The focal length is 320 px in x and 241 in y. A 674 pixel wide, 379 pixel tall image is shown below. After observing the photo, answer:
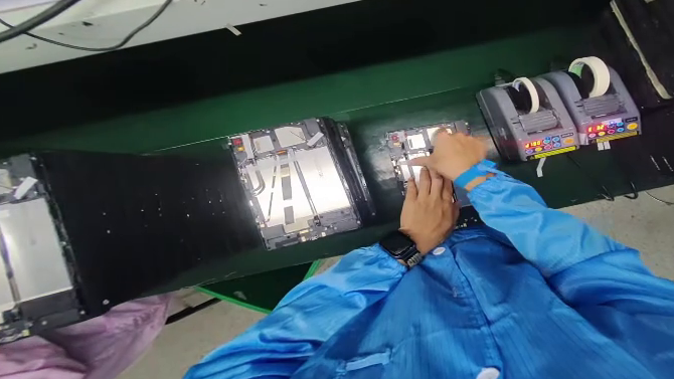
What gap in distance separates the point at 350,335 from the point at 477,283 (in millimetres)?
137

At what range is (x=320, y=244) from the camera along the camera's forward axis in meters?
0.731

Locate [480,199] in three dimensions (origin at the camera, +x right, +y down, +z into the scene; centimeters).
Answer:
(18.4, 1.9, 38.4)

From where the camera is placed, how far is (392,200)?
26.70 inches

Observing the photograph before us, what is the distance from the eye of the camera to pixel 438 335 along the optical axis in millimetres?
260

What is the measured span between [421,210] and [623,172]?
458 millimetres

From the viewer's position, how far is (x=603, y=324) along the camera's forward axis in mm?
221

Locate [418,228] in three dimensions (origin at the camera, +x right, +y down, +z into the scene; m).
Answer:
(0.118, 0.074, 0.455)

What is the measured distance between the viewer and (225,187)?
73.8 cm

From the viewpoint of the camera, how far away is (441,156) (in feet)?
1.397

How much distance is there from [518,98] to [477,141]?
0.200 metres

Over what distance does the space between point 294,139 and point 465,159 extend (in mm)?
271

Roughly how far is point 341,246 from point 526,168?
45.0cm

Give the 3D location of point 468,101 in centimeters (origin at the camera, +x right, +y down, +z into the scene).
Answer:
(27.9, -24.9, 60.8)

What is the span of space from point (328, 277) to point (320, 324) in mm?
65

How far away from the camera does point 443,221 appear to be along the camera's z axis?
46.4cm

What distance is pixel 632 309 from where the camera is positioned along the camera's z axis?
25.6cm

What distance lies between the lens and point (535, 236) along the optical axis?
35.1cm
